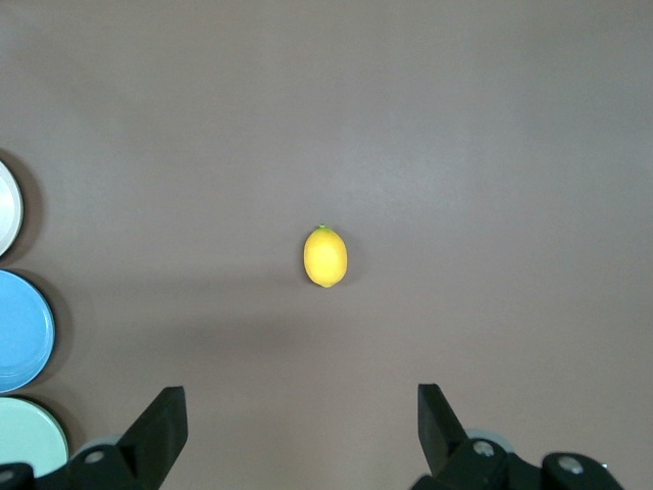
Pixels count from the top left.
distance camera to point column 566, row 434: 65.0 cm
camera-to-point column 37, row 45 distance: 60.6 cm
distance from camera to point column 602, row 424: 64.9 cm
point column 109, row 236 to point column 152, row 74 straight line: 26.3 cm
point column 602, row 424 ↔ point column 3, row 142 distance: 107.2 cm
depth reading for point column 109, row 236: 62.7 cm
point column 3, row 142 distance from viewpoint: 61.8 cm
